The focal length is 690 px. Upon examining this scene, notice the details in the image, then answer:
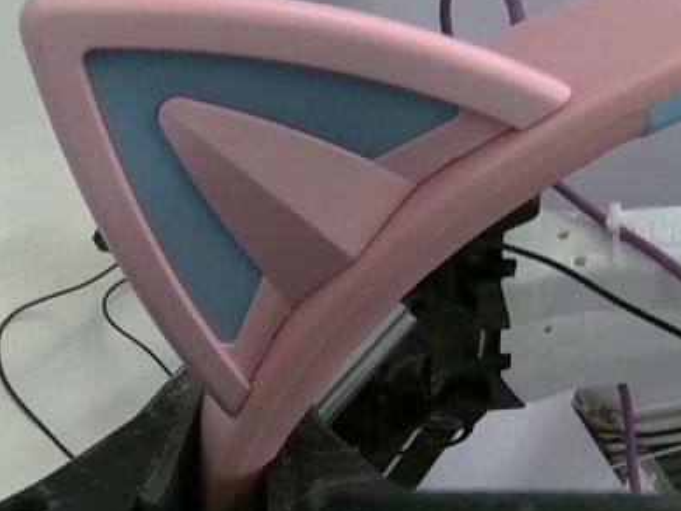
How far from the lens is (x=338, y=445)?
0.096 metres

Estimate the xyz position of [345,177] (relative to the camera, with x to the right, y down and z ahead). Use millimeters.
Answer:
(0, -8, 77)

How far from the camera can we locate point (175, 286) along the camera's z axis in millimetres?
80

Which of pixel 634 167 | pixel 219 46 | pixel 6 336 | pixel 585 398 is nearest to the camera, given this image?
pixel 219 46

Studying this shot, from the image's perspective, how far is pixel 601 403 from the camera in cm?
85.3

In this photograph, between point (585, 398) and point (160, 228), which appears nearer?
point (160, 228)

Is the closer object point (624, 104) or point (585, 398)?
point (624, 104)

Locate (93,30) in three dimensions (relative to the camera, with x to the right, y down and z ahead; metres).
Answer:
(-0.024, -0.022, 0.065)

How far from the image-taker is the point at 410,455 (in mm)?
651

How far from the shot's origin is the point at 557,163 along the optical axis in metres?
0.074

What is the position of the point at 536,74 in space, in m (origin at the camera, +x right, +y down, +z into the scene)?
(0.019, -0.018, 0.072)

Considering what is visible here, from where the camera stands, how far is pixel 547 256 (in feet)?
1.457

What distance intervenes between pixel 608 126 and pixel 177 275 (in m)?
0.049

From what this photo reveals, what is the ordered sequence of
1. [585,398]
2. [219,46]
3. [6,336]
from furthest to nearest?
[585,398] > [6,336] > [219,46]

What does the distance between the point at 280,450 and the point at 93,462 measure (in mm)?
25

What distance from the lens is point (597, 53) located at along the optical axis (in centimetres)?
7.5

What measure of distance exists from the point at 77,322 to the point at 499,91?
0.465m

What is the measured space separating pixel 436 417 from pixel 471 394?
6.2 centimetres

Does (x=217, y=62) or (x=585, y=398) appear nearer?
(x=217, y=62)

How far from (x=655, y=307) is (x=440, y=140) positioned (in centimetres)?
41.7

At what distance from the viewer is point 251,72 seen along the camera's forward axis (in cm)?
7.0

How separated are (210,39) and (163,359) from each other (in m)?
0.480

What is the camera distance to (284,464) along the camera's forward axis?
8.8 cm
